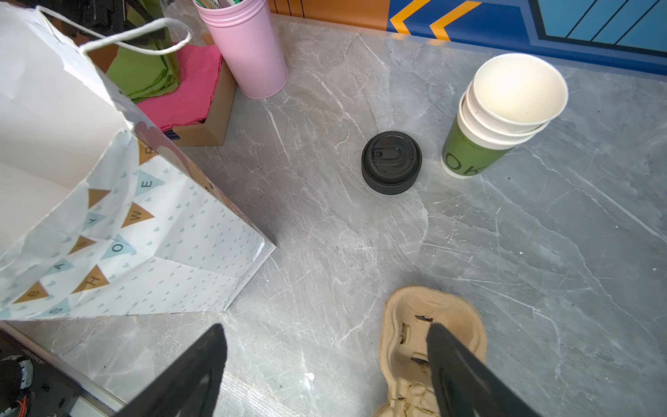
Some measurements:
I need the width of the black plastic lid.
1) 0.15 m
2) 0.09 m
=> 2)
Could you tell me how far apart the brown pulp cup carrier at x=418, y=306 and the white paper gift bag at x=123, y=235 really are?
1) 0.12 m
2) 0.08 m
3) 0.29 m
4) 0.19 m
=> 3)
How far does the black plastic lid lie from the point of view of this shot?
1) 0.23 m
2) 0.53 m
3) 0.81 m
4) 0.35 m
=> 4)
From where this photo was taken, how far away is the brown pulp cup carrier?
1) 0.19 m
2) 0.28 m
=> 2)
